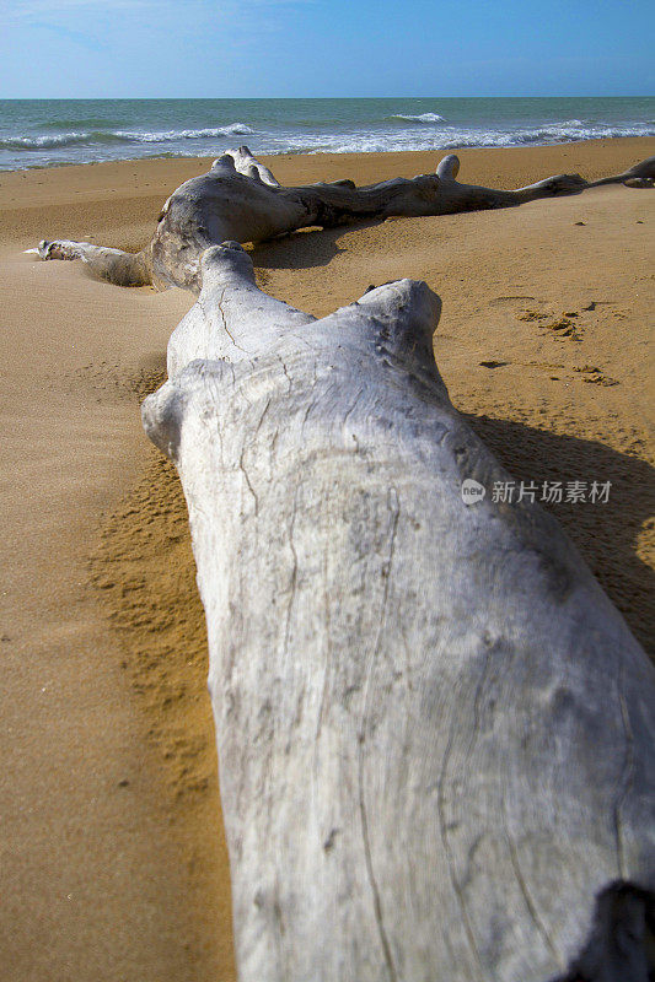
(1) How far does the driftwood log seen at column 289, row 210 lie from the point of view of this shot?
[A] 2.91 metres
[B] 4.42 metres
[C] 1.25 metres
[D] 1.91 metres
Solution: B
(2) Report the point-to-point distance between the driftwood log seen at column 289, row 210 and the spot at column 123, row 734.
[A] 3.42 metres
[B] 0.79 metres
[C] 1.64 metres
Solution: A
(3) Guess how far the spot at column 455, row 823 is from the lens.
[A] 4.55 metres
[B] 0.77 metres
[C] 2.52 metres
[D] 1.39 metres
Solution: D
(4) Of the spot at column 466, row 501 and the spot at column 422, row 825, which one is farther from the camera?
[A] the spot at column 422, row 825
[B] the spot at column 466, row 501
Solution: B
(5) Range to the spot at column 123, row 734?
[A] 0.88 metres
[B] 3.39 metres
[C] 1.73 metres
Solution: C
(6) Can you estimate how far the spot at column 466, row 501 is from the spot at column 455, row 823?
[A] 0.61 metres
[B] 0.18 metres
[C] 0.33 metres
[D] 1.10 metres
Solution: A
